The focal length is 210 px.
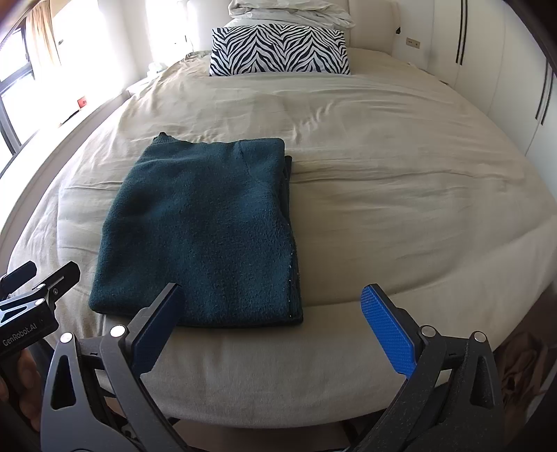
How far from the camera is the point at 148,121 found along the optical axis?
46.1 centimetres

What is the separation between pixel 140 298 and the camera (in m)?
0.17

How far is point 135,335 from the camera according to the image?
0.06 metres

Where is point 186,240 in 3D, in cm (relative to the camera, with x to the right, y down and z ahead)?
(-9.1, 1.8, 20.8)

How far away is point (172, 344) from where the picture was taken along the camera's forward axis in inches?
6.79

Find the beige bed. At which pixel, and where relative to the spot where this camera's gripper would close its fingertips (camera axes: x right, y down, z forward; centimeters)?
(399, 180), offset (19.8, -10.4, 16.7)

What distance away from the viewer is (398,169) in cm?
31.2

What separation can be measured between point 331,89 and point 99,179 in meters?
0.64

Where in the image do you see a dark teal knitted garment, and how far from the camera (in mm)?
(204, 230), 214 mm

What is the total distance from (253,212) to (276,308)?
10.2 cm

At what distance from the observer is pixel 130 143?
0.39 m

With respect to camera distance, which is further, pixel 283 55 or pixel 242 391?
pixel 283 55

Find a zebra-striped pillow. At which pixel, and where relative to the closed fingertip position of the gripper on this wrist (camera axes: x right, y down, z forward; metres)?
(278,50), offset (0.015, -0.697, 0.497)

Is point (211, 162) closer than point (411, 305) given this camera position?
No

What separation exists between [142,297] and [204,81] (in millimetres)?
771

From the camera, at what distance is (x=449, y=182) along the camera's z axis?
0.30 m

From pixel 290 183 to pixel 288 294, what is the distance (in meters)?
0.17

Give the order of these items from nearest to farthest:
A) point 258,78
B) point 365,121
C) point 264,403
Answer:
point 264,403
point 365,121
point 258,78

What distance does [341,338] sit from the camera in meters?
0.17

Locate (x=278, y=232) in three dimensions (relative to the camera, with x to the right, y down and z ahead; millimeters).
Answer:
(4, 9, 207)
